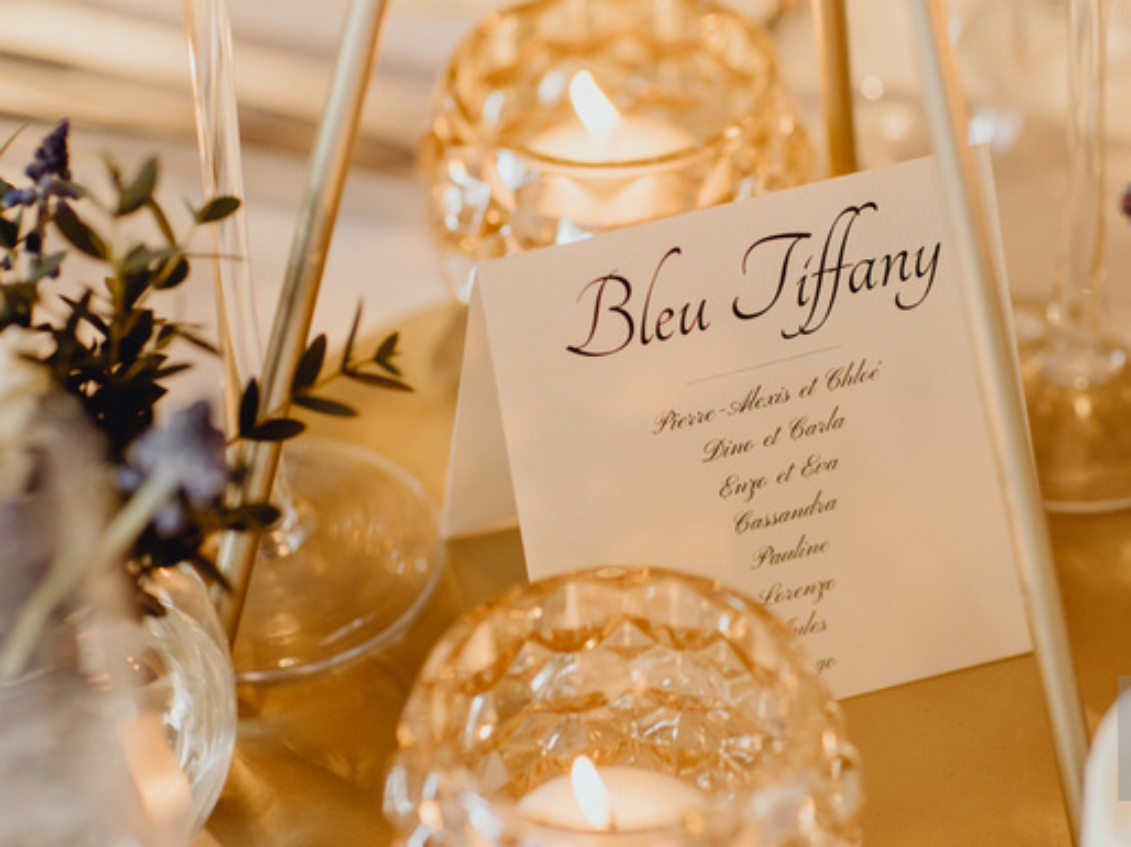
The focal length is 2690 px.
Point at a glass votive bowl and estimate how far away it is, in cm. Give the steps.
Pixel: (604, 122)
Opposite edges: (423, 166), (780, 78)
Apparent size = √((780 − 423)² + (166 − 78)²) = 368 px
Physical size ≈ 9.6 cm
Depth = focal length × physical size ÷ apparent size = 2690 × 9.6 ÷ 368 = 70.2 cm
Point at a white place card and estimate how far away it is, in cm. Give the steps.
Pixel: (753, 421)
Opposite edges: (471, 306), (1004, 518)
Apparent size = √((1004 − 471)² + (518 − 306)²) = 574 px
Physical size ≈ 13.0 cm
Depth = focal length × physical size ÷ apparent size = 2690 × 13.0 ÷ 574 = 60.9 cm
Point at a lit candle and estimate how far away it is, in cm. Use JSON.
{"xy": [610, 834], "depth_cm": 49.4}
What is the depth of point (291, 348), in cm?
59.3
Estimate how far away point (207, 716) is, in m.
0.580
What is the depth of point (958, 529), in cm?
62.1
